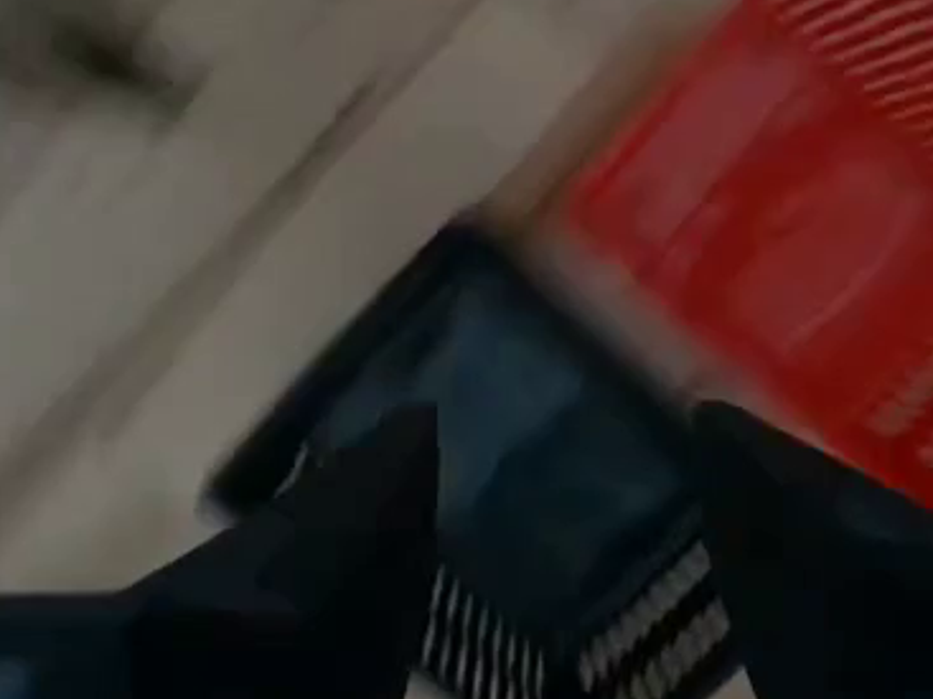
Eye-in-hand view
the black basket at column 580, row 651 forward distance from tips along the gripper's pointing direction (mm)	142
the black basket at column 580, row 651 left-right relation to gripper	right
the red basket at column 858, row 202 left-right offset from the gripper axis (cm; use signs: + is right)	+11.0
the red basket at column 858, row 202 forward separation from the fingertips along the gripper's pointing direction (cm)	17.9
